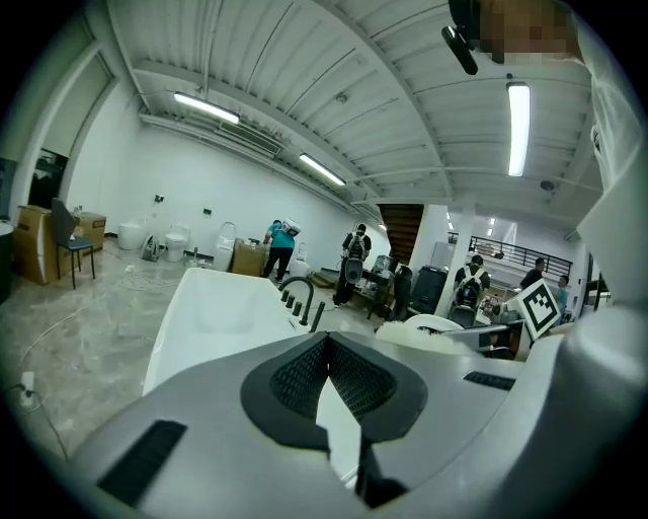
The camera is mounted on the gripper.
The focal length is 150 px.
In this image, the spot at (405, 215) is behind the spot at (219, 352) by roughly 299 centimetres.
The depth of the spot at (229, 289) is 116 centimetres.
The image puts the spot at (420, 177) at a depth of 247 centimetres.
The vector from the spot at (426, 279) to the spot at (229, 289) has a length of 331 centimetres.
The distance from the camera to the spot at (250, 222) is 329 centimetres.
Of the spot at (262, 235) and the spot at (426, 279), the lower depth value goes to the spot at (426, 279).
